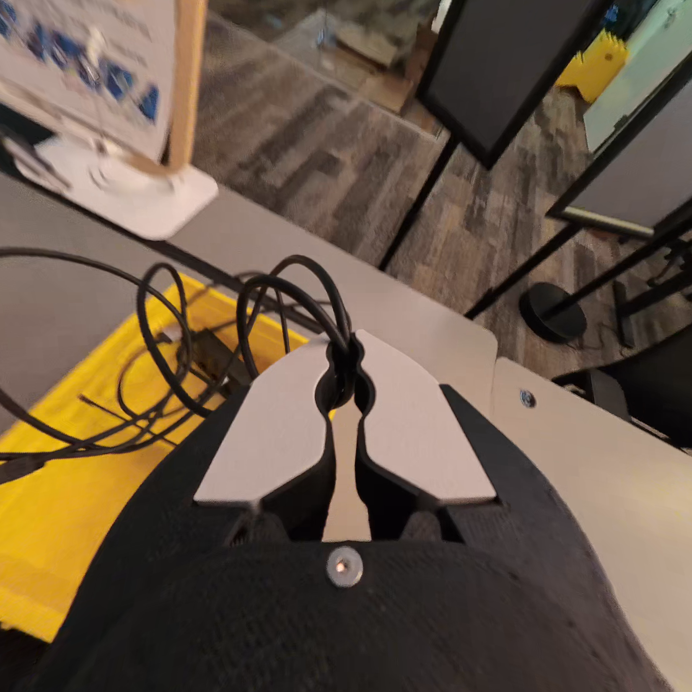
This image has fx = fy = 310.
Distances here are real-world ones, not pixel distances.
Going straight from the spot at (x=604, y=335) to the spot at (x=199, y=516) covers 2.37 meters.
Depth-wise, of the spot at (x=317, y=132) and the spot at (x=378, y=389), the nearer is the spot at (x=378, y=389).
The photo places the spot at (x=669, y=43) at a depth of 2.69 meters.
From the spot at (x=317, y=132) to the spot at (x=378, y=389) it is 2.29 meters.
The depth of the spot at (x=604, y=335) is 1.83 meters.
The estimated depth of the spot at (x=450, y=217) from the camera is 1.94 meters.
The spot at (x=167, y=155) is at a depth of 0.33 meters.
